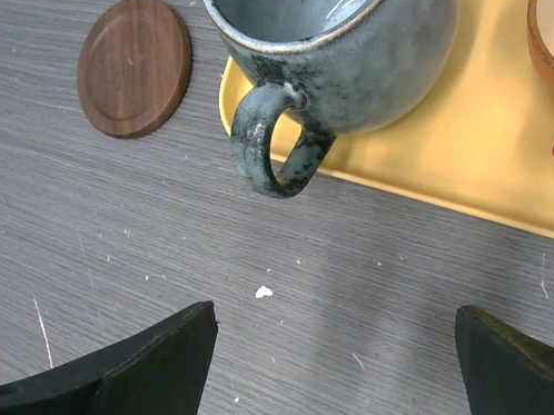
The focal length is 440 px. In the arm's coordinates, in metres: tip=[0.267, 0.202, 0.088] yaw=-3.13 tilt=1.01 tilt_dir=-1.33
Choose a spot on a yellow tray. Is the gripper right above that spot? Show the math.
Yellow tray: at (471, 152)
Going straight down, the gripper lands at: (386, 309)
Gap right in the picture ≈ 0.043 m
Gap up in the picture ≈ 0.074 m
Picture right, in the arm's axes = (cos(yaw), sin(yaw)) = (cos(-3.13), sin(-3.13)) = (-1.000, -0.012)
Picture up, in the arm's axes = (-sin(yaw), cos(yaw)) = (0.012, -1.000)
Move = gap right * picture right + gap up * picture up = 0.043 * (-1.000, -0.012) + 0.074 * (0.012, -1.000) = (-0.042, -0.075) m
Goal = tip + move = (0.267, 0.202) + (-0.042, -0.075) = (0.225, 0.127) m
Length of the move = sqrt((-0.042)^2 + (-0.075)^2) = 0.086 m
Lined up (within 0.02 m)? 0.086 >= 0.02, so no
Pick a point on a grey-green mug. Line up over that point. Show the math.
Grey-green mug: at (337, 60)
Going straight down, the gripper lands at: (386, 309)
Gap right in the picture ≈ 0.005 m, ignoring height (the point only appears left of the landing spot because of the viewpoint)
Gap up in the picture ≈ 0.084 m
Picture right, in the arm's axes = (cos(yaw), sin(yaw)) = (cos(-3.13), sin(-3.13)) = (-1.000, -0.012)
Picture up, in the arm's axes = (-sin(yaw), cos(yaw)) = (0.012, -1.000)
Move = gap right * picture right + gap up * picture up = 0.005 * (-1.000, -0.012) + 0.084 * (0.012, -1.000) = (-0.004, -0.084) m
Goal = tip + move = (0.267, 0.202) + (-0.004, -0.084) = (0.263, 0.118) m
Length of the move = sqrt((-0.004)^2 + (-0.084)^2) = 0.084 m
Lined up before the move (within 0.02 m)? 0.084 >= 0.02, so no
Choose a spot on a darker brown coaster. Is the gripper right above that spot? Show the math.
Darker brown coaster: at (137, 55)
Going straight down, the gripper lands at: (386, 309)
Gap right in the picture ≈ -0.156 m
Gap up in the picture ≈ 0.158 m
Picture right, in the arm's axes = (cos(yaw), sin(yaw)) = (cos(-3.13), sin(-3.13)) = (-1.000, -0.012)
Picture up, in the arm's axes = (-sin(yaw), cos(yaw)) = (0.012, -1.000)
Move = gap right * picture right + gap up * picture up = -0.156 * (-1.000, -0.012) + 0.158 * (0.012, -1.000) = (0.158, -0.156) m
Goal = tip + move = (0.267, 0.202) + (0.158, -0.156) = (0.425, 0.046) m
Length of the move = sqrt(0.158^2 + (-0.156)^2) = 0.222 m
Lined up (within 0.02 m)? 0.222 >= 0.02, so no
